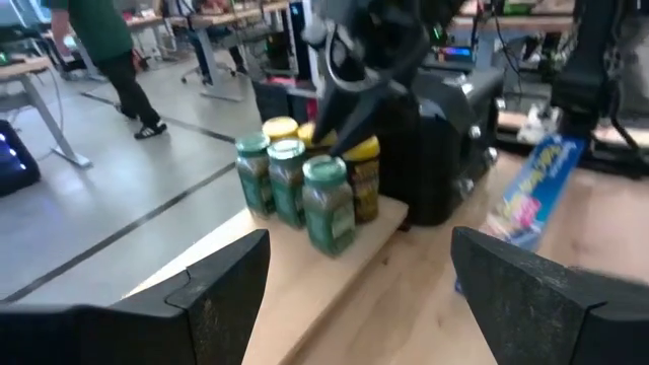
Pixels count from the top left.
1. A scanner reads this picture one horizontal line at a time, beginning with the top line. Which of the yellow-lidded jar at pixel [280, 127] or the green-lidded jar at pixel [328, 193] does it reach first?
the yellow-lidded jar
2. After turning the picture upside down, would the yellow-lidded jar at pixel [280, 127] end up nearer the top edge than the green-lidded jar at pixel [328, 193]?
no
